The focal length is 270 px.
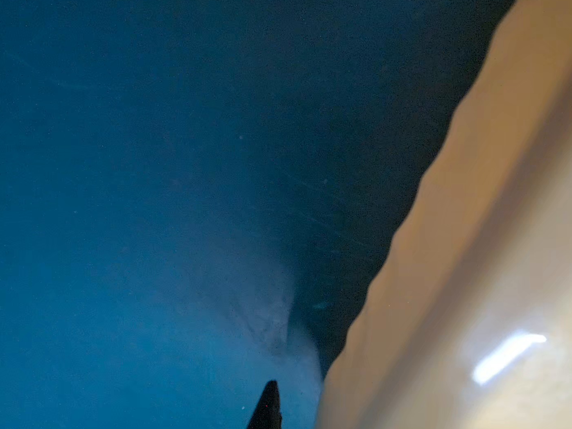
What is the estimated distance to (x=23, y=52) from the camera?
0.297ft

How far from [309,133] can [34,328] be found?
149 mm

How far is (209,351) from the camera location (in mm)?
112

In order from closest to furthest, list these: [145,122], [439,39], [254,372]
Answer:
[439,39]
[145,122]
[254,372]

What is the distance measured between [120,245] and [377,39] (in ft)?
0.344

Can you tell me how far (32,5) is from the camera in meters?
0.085

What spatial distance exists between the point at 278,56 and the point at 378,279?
0.222ft

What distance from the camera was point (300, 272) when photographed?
0.300 ft

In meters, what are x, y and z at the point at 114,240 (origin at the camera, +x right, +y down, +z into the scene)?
(-0.063, 0.009, 0.105)

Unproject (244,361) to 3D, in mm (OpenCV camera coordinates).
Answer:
(-16, 55, 109)

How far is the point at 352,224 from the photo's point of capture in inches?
3.26

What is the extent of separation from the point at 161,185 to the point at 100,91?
0.102 ft

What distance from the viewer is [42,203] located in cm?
10.7

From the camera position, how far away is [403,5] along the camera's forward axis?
6.4cm

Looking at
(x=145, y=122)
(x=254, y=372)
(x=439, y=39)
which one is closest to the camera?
(x=439, y=39)

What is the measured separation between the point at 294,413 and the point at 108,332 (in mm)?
85

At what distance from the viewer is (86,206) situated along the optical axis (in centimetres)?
10.3

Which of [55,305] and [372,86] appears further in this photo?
[55,305]

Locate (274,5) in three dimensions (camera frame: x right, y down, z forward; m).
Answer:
(-0.003, -0.049, 0.071)

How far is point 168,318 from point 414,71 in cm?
11.5

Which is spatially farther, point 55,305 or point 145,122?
point 55,305

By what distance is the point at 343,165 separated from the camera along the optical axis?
78 mm
